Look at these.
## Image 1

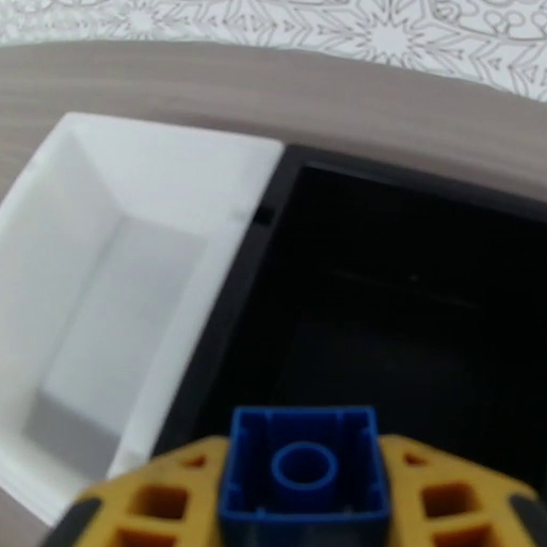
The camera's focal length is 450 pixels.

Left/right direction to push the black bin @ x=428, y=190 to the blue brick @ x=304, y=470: left.
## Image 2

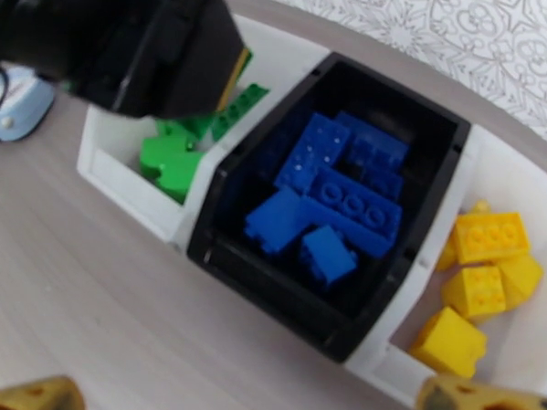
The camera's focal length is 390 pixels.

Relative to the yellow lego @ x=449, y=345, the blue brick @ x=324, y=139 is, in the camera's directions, 7.0 cm to the left, 13.6 cm up and 6.9 cm forward.
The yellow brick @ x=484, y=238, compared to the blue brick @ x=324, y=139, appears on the right side in the image.
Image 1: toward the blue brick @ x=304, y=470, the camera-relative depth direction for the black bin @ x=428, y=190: closer
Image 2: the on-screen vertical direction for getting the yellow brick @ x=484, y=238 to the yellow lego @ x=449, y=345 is down
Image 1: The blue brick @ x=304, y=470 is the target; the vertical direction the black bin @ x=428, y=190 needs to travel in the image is down.
